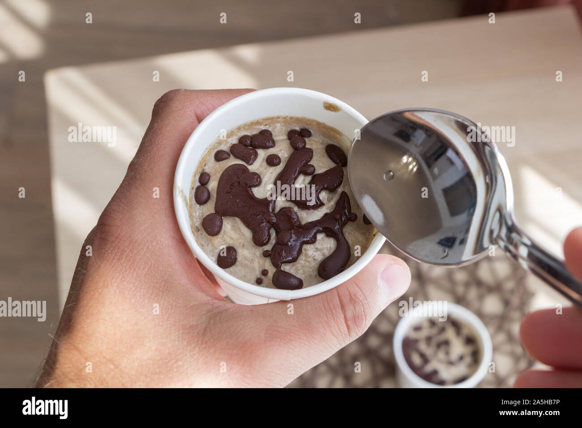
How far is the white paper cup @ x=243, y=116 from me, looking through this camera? about 281 mm
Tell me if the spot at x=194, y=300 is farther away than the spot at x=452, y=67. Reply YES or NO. NO
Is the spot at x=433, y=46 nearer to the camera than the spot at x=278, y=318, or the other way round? the spot at x=278, y=318
